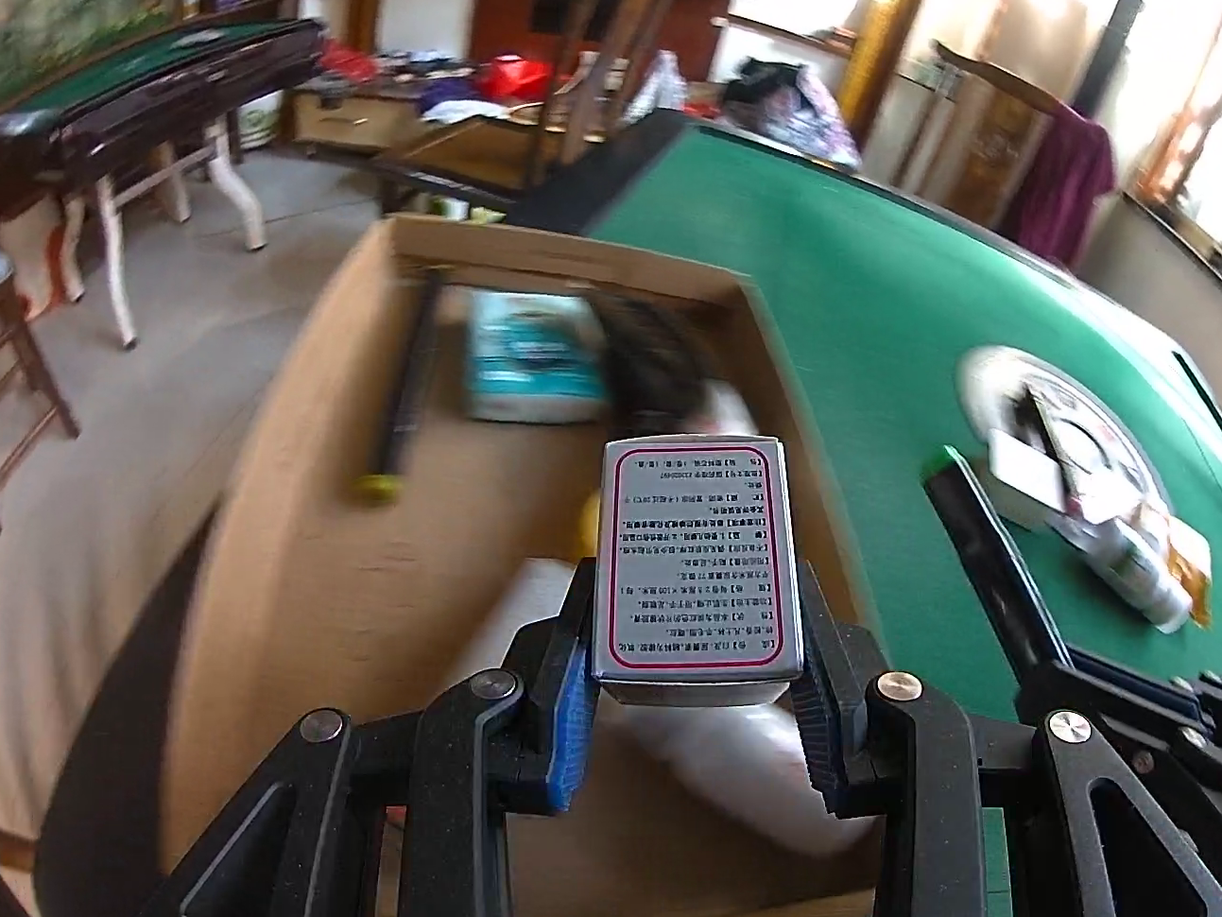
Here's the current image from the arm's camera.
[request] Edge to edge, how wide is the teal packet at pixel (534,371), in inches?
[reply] 2.2
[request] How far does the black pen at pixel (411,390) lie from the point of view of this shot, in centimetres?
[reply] 21.3
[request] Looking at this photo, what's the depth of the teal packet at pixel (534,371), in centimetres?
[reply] 22.7
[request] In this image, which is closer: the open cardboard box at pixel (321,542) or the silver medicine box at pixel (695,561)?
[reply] silver medicine box
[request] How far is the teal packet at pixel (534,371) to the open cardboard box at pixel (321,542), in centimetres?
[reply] 10.7
